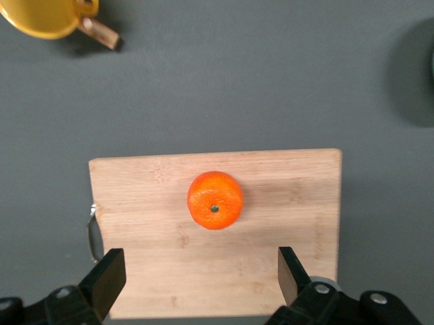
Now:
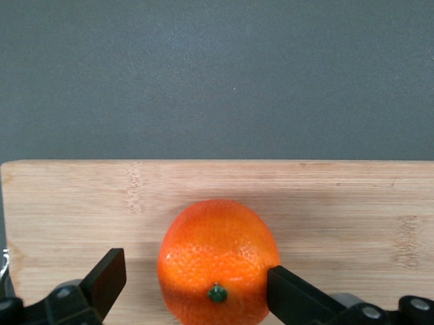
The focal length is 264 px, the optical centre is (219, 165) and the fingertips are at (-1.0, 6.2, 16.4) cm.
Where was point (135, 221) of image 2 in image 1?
[159, 187]
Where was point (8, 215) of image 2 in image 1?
[93, 187]
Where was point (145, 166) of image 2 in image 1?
[163, 159]
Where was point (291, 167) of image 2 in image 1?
[236, 156]
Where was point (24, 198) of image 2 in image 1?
[101, 178]
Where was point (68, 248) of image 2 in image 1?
[125, 202]
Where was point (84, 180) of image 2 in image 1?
[131, 167]
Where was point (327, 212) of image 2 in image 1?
[256, 177]
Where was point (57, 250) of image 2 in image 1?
[119, 204]
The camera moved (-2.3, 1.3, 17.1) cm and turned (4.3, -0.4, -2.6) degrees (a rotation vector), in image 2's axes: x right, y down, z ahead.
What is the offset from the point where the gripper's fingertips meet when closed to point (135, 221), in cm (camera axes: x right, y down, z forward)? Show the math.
Match in image 1: (159, 187)
Lens distortion: small
With the camera's turn undone = (159, 187) rotated by (-4.3, 0.4, 2.6) degrees = (159, 204)
Parallax in x = 159 - 135 = 24 px
Pixels from centre = 159 - 219 = -60 px
Depth = (focal length * move right - pixels from centre * move ahead) / parallax = (264 * (-2.3) - (-60) * 17.1) / 24 = (-607.2 - (-1026)) / 24 = 418.8 / 24 = 17.4 cm
Right of the camera = (x - centre x) * depth / focal length = (135 - 219) * 17.4 / 264 = -5.5 cm
Down from the camera = (y - centre y) * depth / focal length = (221 - 165) * 17.4 / 264 = 3.7 cm
Offset = (right, down, depth) - fingertips = (-5.5, 3.7, 17.4) - (-1.0, 6.2, 16.4) = (-4.5, -2.5, 1.0) cm
Between the fingers? no
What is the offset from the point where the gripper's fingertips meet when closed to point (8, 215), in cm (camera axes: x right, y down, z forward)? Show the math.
Match in image 1: (93, 187)
Lens distortion: small
With the camera's turn undone = (93, 187) rotated by (-4.3, 0.4, 2.6) degrees = (93, 201)
Parallax in x = 93 - 8 = 85 px
Pixels from centre = 93 - 219 = -126 px
Depth = (focal length * move right - pixels from centre * move ahead) / parallax = (264 * (-2.3) - (-126) * 17.1) / 85 = (-607.2 - (-2154.6)) / 85 = 1547.4 / 85 = 18.2 cm
Right of the camera ≈ -14.7 cm
Down from the camera ≈ 3.5 cm
Offset = (right, down, depth) - fingertips = (-14.7, 3.5, 18.2) - (-1.0, 6.2, 16.4) = (-13.7, -2.7, 1.8) cm
Between the fingers? no
